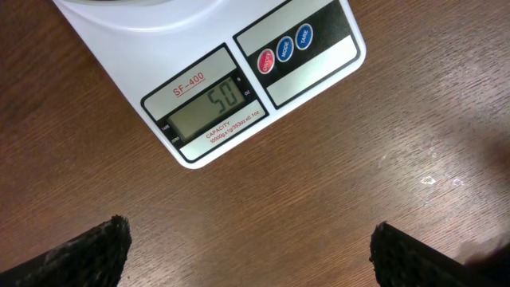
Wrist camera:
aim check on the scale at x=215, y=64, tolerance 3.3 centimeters no
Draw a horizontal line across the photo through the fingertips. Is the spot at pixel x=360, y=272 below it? yes
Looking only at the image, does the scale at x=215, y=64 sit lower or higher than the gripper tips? higher
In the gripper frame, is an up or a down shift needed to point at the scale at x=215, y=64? up
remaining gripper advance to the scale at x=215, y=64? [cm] 10.1 centimeters
